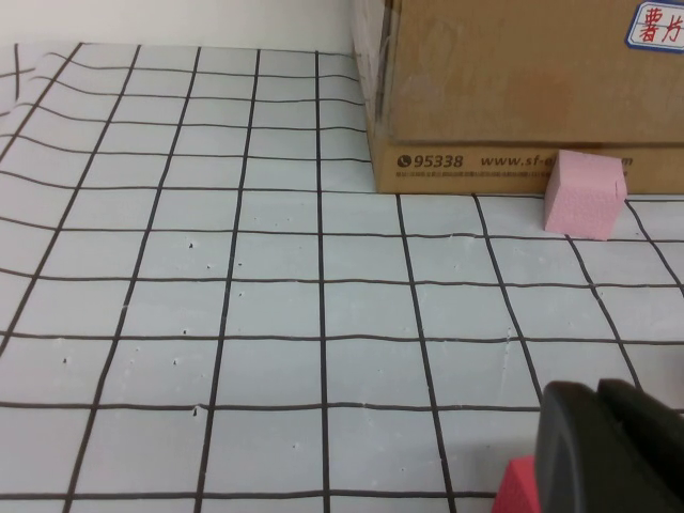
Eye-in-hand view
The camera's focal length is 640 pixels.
Depth comparison between the red cube at <515, 490> and pixel <123, 187>: which is farther?
=> pixel <123, 187>
How far does pixel <439, 452> lie from the point of view of this shot, in centimetres?
=> 26.9 cm
how far apart pixel <669, 183> and the red cube at <515, 490>
Measure in centimetres.
=> 27.1 cm
What's the depth of pixel <669, 183> in this frame, in centimetres?
=> 41.1 cm
